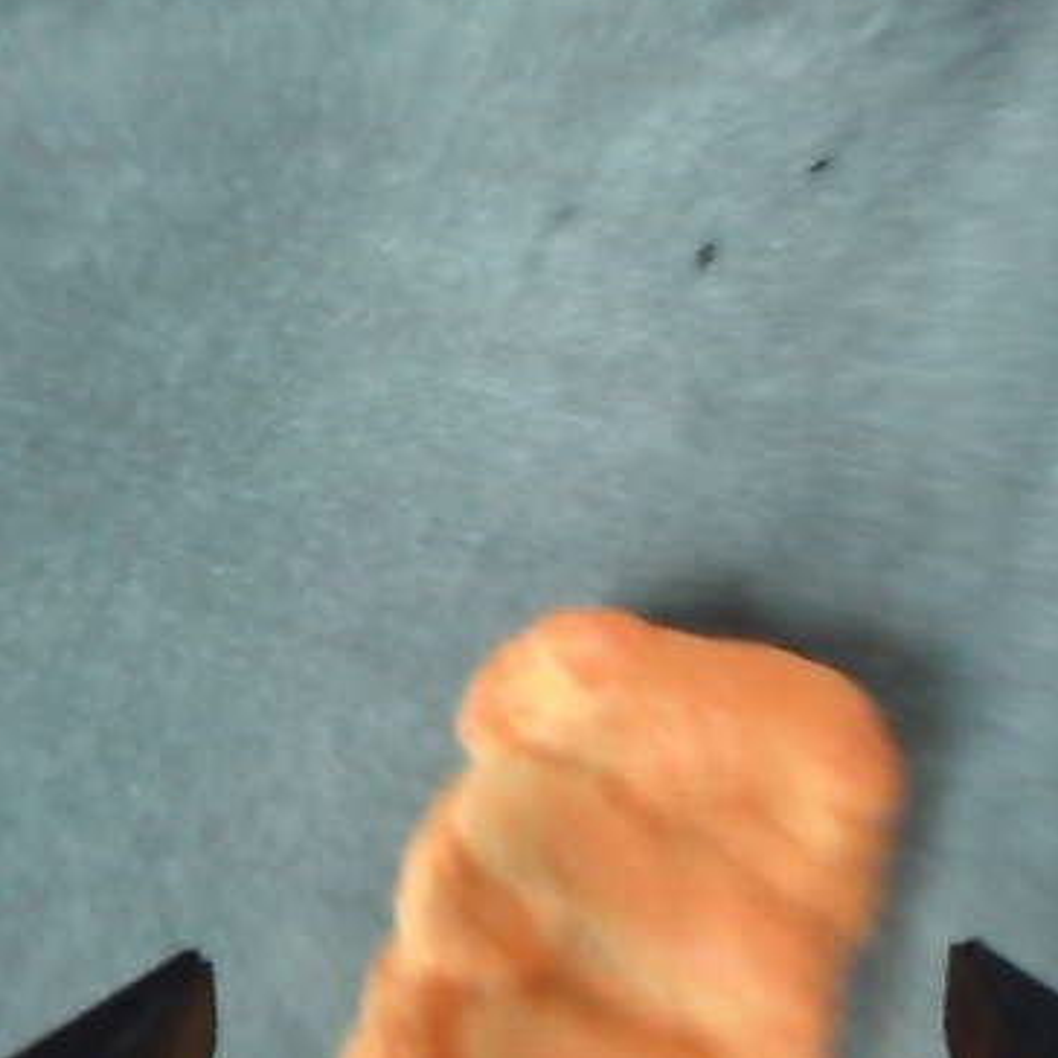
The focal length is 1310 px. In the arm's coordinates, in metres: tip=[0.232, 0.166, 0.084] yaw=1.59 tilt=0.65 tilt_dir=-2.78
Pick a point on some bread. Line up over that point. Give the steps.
Bread: pixel (600, 986)
Going straight down, the gripper lands at: (645, 991)
Gap right in the image: about -0.005 m
Gap up in the image: about 0.000 m
Image right, in the arm's axes = (cos(yaw), sin(yaw)) = (cos(1.59), sin(1.59)) = (-0.019, 1.000)
Image up, in the arm's axes = (-sin(yaw), cos(yaw)) = (-1.000, -0.019)
Move = gap right * image right + gap up * image up = -0.005 * (-0.019, 1.000) + 0.000 * (-1.000, -0.019) = (0.000, -0.005) m
Goal = tip + move = (0.232, 0.166) + (0.000, -0.005) = (0.232, 0.161) m
Length of the move = sqrt(0.000^2 + (-0.005)^2) = 0.005 m
Already lined up (within 0.02 m)? 0.005 < 0.02, so yes
